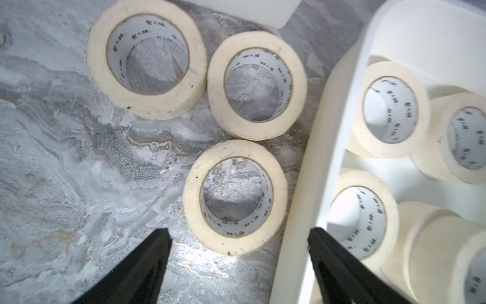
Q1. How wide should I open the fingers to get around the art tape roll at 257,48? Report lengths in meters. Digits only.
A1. 0.114

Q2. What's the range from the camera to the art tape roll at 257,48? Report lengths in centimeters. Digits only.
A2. 19.3

